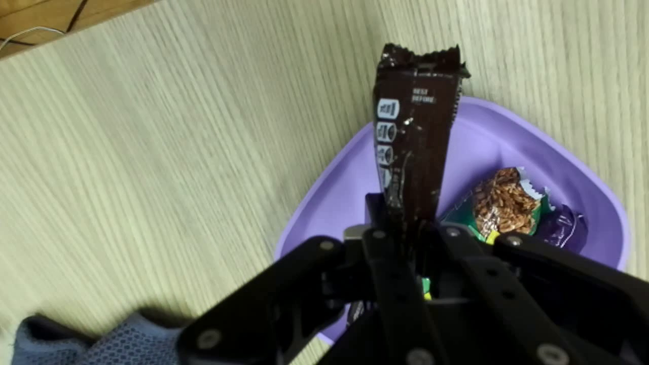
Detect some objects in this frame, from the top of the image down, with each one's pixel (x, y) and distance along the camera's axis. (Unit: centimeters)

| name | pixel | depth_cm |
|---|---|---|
| purple plastic bowl | [487, 137] | 21.7 |
| green snack package | [506, 201] | 20.7 |
| purple candy wrapper | [563, 227] | 20.6 |

